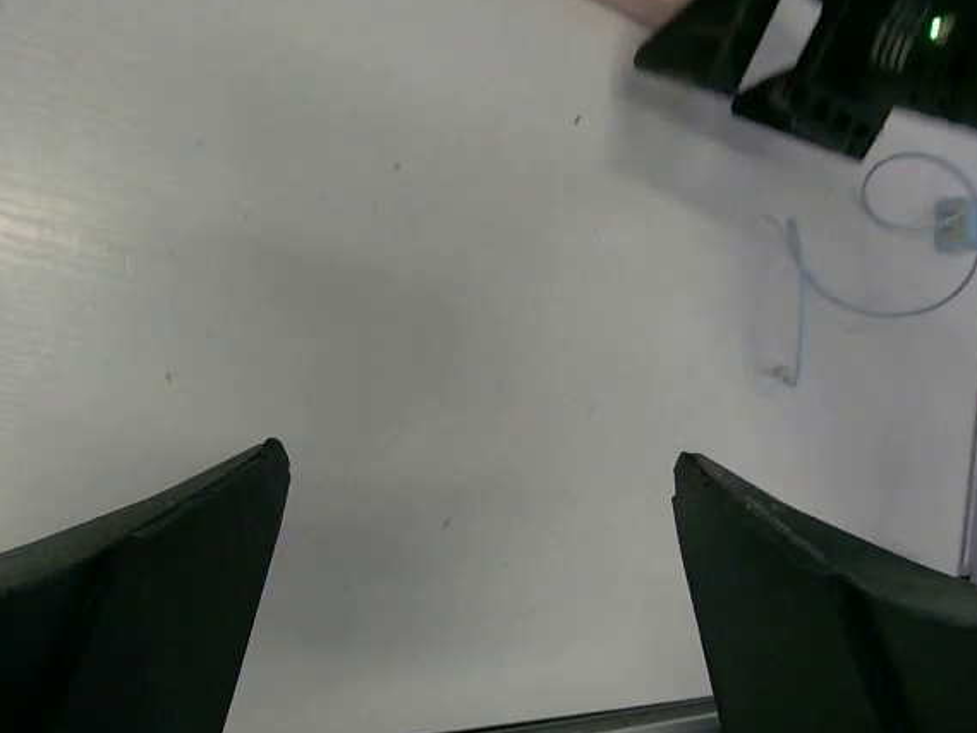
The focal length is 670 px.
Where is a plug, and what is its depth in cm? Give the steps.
Pixel: (964, 220)
Edge pixels: (964, 198), (964, 253)
Size in the image = 253 - 198 = 55 px
Physical size ≈ 5.1 cm
Distance from the camera = focal length · physical size / size in the image = 670 · 5.1 / 55 = 62.1 cm
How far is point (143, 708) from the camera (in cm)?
9.2
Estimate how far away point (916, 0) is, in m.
0.270
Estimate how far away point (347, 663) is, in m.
0.324
